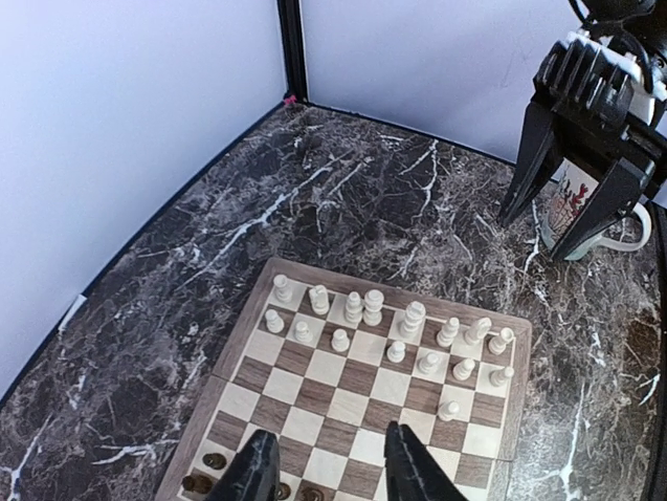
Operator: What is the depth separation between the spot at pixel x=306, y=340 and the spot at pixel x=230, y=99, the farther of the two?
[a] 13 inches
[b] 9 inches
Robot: b
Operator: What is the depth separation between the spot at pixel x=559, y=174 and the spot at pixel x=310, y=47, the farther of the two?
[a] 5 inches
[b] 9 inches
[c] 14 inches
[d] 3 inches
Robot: a
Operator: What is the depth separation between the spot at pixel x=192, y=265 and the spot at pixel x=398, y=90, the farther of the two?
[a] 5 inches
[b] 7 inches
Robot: b
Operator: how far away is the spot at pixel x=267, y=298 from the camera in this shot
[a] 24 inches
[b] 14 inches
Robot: b
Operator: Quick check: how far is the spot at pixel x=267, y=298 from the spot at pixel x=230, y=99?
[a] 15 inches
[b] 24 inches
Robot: a
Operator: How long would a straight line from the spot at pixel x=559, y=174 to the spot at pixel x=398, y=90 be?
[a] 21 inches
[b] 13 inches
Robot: b
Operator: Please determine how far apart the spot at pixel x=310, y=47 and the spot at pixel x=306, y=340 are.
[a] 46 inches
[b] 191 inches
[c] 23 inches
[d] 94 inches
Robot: c
